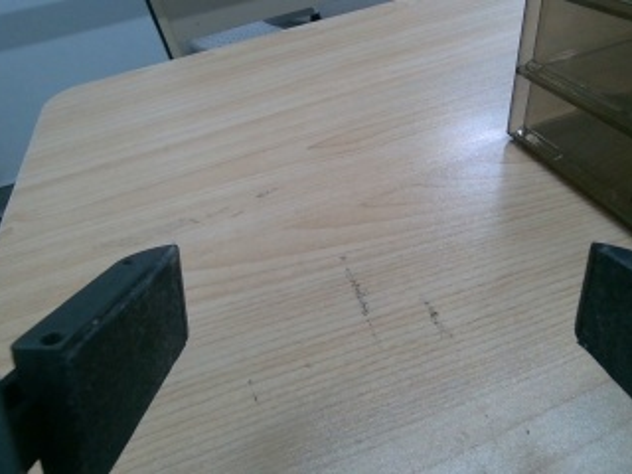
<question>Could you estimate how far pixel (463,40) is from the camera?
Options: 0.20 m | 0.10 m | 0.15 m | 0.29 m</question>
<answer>0.29 m</answer>
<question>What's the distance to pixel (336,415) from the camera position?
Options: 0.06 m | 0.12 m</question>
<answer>0.12 m</answer>
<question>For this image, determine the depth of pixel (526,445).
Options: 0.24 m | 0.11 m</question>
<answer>0.11 m</answer>
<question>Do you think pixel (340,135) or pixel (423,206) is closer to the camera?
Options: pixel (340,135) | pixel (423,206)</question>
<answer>pixel (423,206)</answer>
